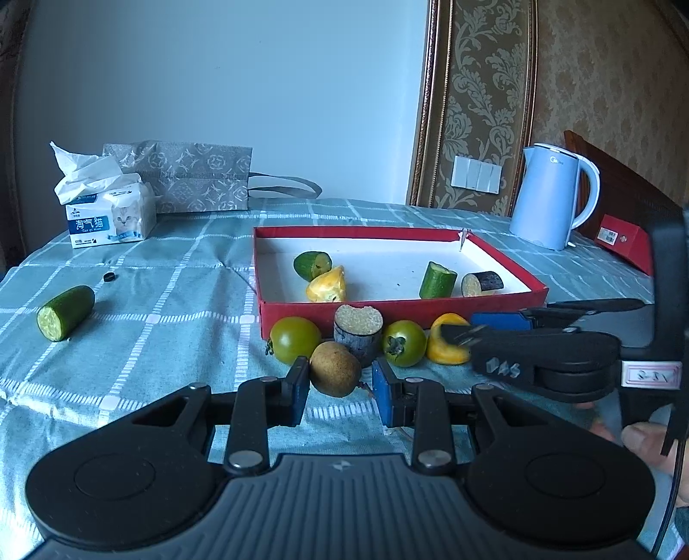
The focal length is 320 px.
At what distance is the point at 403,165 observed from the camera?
2.727ft

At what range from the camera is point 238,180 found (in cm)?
54.6

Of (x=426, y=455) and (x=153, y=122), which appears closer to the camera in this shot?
(x=426, y=455)

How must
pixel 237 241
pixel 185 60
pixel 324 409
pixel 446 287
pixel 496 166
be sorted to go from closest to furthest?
pixel 324 409, pixel 446 287, pixel 237 241, pixel 185 60, pixel 496 166

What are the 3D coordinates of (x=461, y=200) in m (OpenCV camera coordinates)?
(0.351, -0.254, 0.875)

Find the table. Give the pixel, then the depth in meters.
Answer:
[172, 276], 0.321 meters

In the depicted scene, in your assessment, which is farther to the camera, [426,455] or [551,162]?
[551,162]

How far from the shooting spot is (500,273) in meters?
0.400

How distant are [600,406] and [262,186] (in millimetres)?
694

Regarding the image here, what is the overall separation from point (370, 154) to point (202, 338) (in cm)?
75.4

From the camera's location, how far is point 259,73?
682 millimetres

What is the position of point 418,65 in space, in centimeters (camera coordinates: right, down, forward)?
(20.6, -59.1, 69.7)

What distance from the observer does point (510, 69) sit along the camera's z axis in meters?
0.714

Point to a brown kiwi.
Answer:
[335, 368]

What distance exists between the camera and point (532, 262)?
509 mm

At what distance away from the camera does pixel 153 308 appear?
265 millimetres

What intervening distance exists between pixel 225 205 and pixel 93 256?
252 millimetres

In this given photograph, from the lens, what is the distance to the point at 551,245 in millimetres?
620

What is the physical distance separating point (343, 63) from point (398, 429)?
86.2 centimetres
